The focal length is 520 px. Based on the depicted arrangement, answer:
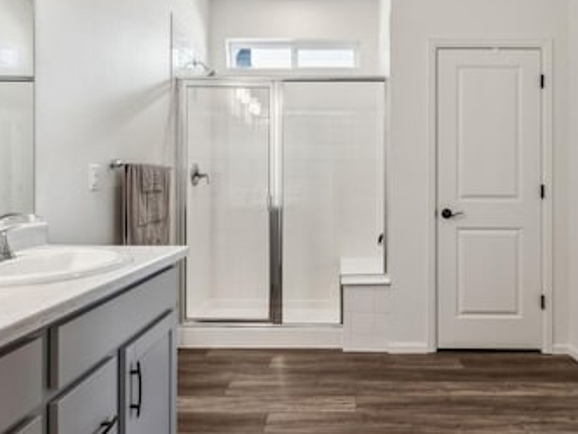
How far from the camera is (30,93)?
1.95m

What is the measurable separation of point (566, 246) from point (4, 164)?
317cm

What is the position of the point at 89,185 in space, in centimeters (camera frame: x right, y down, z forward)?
(-89, -15, 246)

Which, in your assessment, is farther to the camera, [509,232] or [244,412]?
[509,232]

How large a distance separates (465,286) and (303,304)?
1.23m

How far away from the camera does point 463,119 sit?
3341 millimetres

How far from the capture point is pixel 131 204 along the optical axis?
2.74m

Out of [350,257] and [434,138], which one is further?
[350,257]

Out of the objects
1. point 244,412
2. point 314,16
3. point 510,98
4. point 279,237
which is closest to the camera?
point 244,412

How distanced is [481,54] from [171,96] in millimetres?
2138

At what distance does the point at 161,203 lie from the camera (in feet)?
10.4

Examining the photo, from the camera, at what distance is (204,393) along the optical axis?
115 inches

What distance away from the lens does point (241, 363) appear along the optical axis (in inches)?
133

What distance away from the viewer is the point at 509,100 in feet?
10.8

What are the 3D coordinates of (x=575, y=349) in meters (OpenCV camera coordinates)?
(1.86, 0.85, 3.24)

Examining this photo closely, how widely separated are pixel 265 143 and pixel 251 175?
0.26 m

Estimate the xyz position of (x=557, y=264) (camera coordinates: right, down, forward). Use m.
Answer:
(1.80, 0.31, 3.31)

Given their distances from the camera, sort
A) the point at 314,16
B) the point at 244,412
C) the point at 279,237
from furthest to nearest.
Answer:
the point at 314,16
the point at 279,237
the point at 244,412

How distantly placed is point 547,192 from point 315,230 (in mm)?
1688

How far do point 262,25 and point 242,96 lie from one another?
1.27 m

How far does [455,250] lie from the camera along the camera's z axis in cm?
340

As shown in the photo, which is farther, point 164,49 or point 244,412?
point 164,49

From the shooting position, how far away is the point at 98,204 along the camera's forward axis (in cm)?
254
